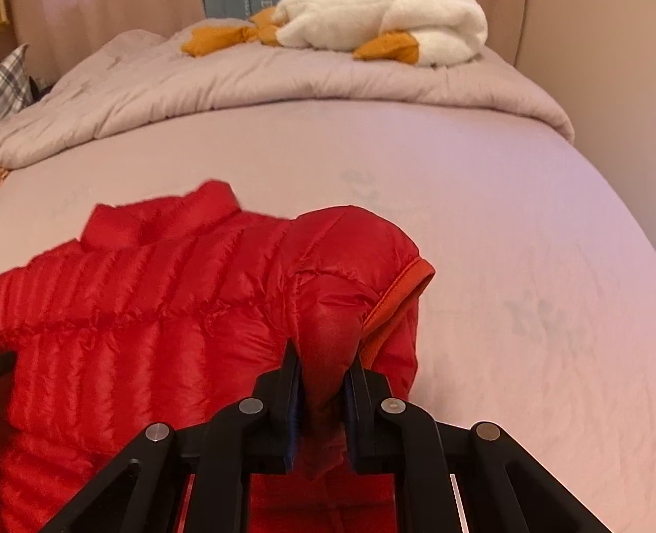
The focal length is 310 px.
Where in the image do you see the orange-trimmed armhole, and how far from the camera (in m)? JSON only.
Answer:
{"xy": [397, 295], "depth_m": 0.115}

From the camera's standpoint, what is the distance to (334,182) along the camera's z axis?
35.4 centimetres

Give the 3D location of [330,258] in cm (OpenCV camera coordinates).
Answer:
(0.1, -0.3, 11.5)

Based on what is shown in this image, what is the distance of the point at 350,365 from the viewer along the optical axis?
0.10 m

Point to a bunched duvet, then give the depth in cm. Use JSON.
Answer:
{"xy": [276, 84], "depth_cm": 48.1}

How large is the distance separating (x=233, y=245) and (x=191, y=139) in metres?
0.34

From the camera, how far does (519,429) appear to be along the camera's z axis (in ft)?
0.59

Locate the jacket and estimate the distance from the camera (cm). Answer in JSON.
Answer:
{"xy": [150, 326], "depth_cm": 18.6}

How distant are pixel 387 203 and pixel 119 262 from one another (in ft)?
0.89

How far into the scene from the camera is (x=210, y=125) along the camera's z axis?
46.6cm

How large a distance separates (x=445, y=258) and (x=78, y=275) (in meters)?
0.34

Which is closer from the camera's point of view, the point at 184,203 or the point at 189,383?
the point at 189,383

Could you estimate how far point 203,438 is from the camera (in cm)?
6.8

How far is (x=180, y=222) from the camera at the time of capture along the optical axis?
26.8cm

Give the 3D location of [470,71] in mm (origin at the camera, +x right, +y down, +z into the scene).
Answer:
(296, -407, 504)

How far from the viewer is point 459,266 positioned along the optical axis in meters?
0.28

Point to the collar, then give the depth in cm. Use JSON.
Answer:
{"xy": [160, 220], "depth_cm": 27.6}

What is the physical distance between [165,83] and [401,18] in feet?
1.58

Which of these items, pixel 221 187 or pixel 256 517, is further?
pixel 221 187

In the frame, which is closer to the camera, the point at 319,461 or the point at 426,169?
the point at 319,461

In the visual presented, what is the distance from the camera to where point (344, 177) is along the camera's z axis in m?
0.36
